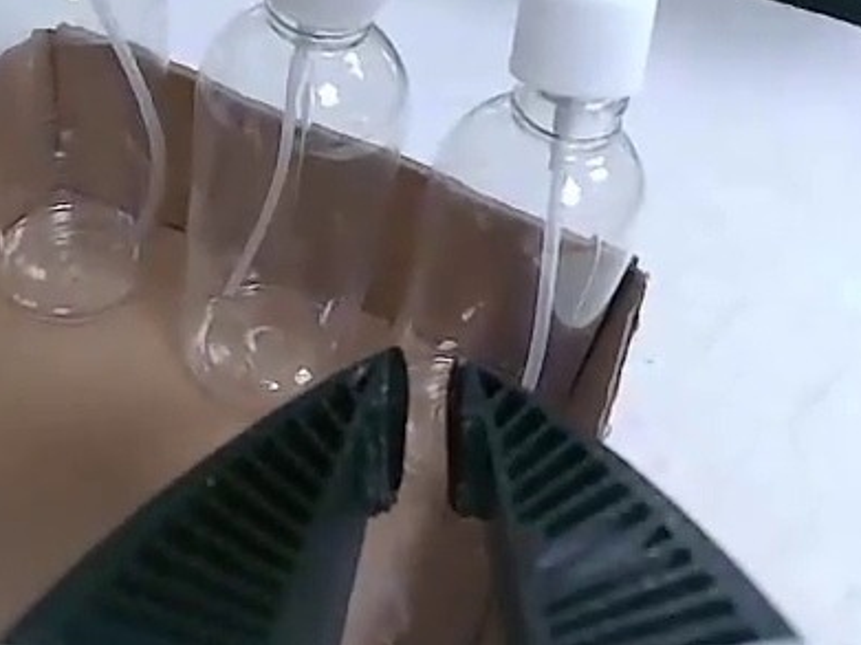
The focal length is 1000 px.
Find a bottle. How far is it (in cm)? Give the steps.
Pixel: (304, 86)
Edge pixels: (209, 58), (405, 85)
Apparent size = √((405 − 209)² + (85 − 58)²) = 198 px
True size ≈ 3.7 cm
Distance from the camera = focal length × true size / apparent size = 1000 × 3.7 / 198 = 18.7 cm
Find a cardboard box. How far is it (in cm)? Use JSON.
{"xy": [89, 414], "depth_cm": 23.1}
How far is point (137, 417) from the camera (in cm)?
23.3
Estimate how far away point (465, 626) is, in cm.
21.4
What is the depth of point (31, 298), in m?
0.246
